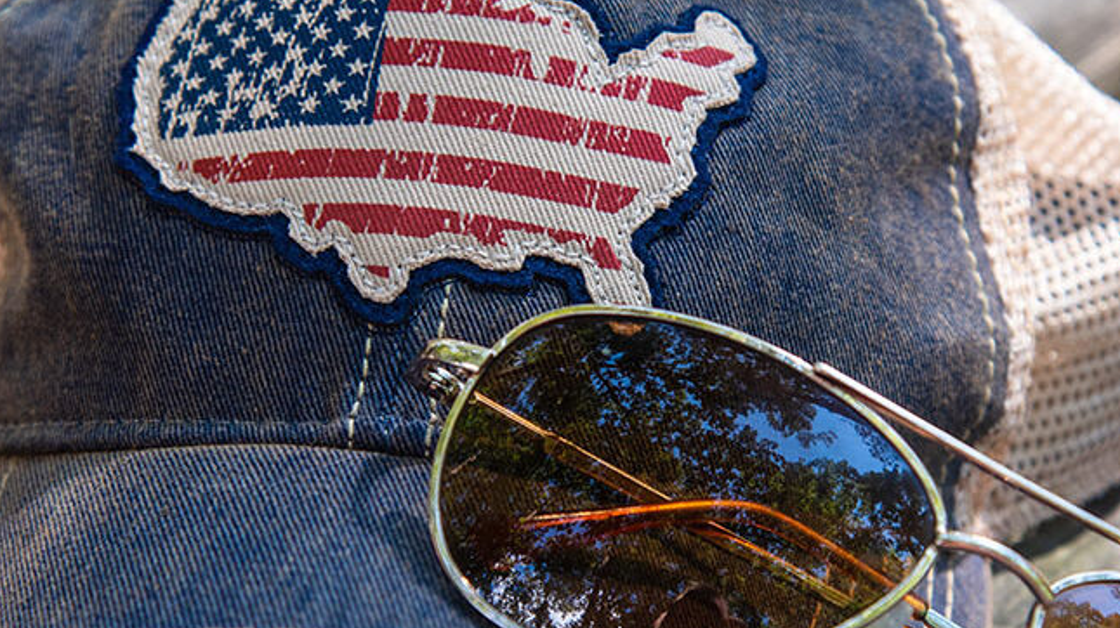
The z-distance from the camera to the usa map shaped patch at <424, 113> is 0.30 m.
